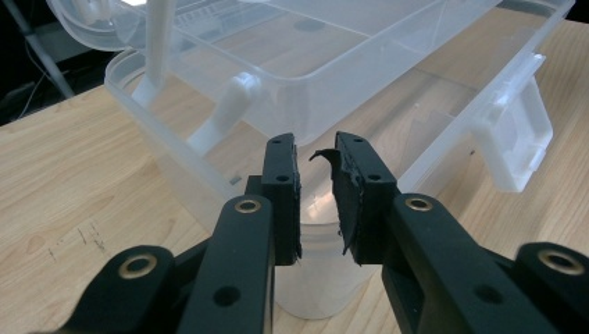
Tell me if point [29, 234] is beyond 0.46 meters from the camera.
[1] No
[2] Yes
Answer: 1
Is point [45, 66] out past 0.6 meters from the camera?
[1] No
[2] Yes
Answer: 2
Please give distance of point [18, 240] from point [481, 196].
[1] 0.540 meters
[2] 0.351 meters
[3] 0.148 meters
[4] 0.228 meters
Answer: 2
